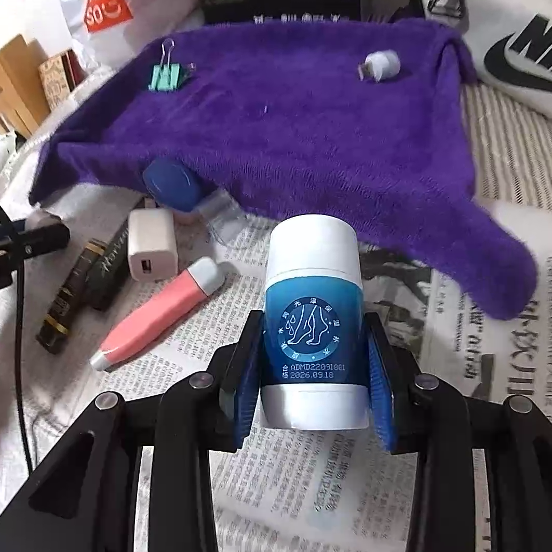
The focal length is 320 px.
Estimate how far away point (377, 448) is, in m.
0.11
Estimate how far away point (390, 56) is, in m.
0.22
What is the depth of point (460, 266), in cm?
13.5
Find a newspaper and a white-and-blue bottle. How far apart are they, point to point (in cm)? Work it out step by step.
Newspaper: pixel (323, 496), depth: about 9.7 cm
White-and-blue bottle: pixel (314, 355), depth: about 8.5 cm
Gap in the image plane: about 6.9 cm
Depth gap = 9.7 - 8.5 = 1.2 cm
Distance = sqrt(gap in the image plane^2 + depth gap^2) = sqrt(6.9^2 + 1.2^2) = 7.0 cm
